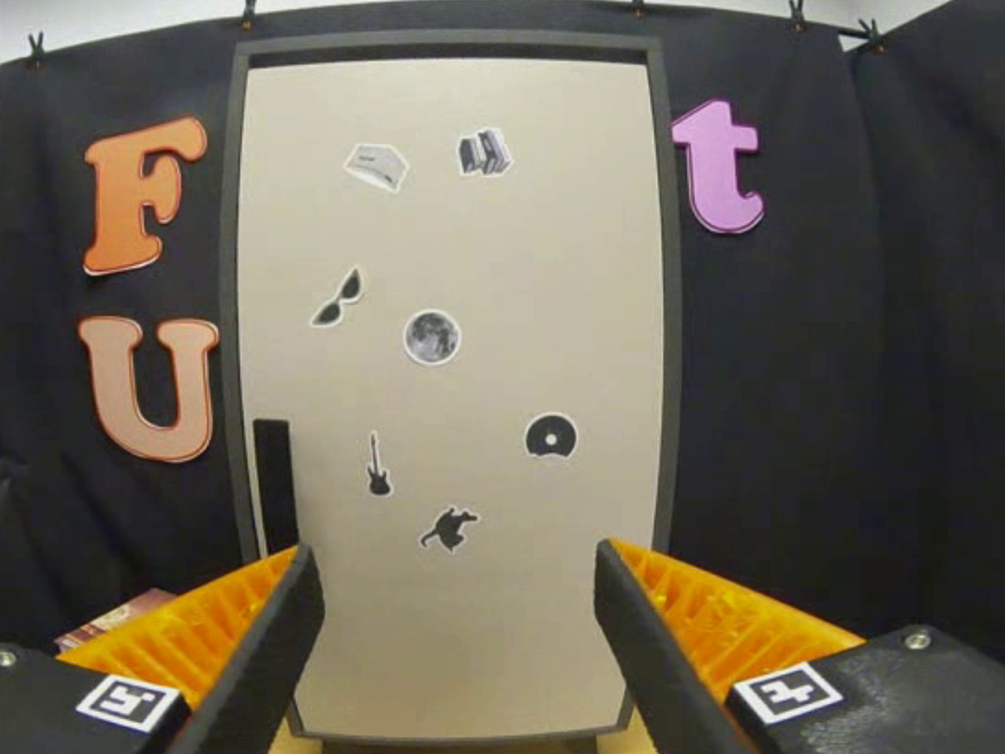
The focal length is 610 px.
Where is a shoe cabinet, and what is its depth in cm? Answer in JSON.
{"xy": [449, 389], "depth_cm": 46.6}
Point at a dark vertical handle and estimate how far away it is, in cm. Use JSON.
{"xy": [274, 481], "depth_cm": 45.2}
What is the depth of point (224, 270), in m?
0.46
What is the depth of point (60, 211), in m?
0.92
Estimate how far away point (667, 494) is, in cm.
47.2
